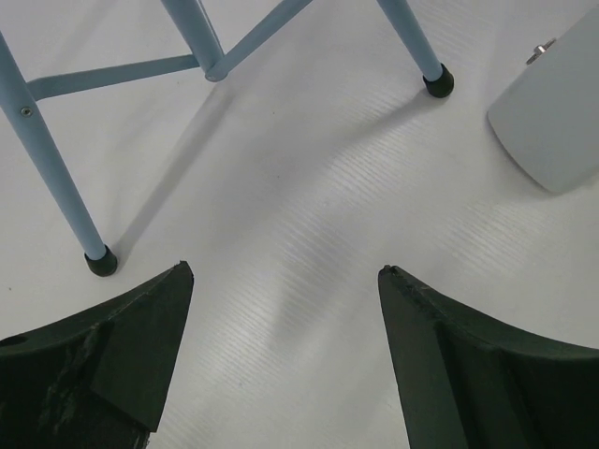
1. Compute the distance between the fingertips and the leg at x=20, y=107.
141 mm
